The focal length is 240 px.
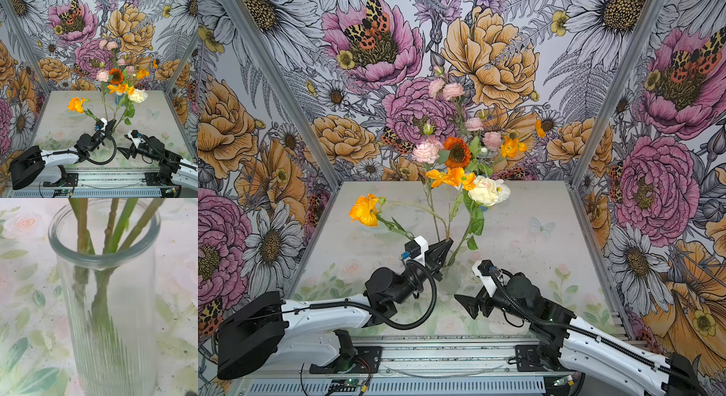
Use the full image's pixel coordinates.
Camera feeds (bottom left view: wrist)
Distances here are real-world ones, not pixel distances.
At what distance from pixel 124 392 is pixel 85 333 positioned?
85 millimetres

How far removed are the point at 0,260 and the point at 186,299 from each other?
330 millimetres

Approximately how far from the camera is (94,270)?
0.136m

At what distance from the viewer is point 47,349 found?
32.2cm

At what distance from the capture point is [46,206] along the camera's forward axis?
21.62 inches

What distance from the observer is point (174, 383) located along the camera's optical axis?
0.951 ft

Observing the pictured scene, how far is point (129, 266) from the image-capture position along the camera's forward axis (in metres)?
0.137

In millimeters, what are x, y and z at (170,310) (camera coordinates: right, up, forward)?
(92, -15, 346)

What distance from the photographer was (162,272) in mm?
390

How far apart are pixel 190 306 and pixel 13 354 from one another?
0.246 metres

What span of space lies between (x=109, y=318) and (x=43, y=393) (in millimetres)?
170

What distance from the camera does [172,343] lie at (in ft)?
1.045

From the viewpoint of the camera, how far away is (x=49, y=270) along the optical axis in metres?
0.412

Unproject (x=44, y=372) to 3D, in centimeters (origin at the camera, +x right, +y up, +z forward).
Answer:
(-7.0, -8.8, 30.3)

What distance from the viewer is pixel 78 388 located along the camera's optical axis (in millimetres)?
292

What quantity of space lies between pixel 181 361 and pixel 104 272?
206 mm

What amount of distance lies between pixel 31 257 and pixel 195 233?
0.295m

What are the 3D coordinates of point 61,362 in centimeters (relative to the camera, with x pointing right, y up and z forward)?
(-5.1, -7.7, 31.1)
